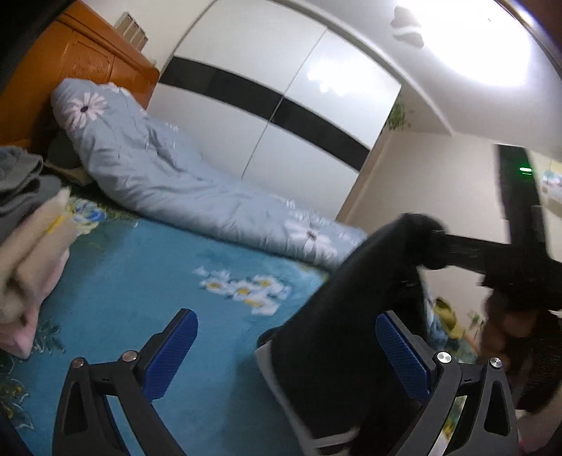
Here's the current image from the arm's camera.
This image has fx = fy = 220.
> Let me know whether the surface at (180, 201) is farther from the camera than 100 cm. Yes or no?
No
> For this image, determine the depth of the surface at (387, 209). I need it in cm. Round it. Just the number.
288
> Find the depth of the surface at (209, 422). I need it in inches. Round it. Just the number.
7
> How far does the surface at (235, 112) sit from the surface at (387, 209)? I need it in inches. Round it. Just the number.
96
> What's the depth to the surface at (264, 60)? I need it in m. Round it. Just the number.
1.28
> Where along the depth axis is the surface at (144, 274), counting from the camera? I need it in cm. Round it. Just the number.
33
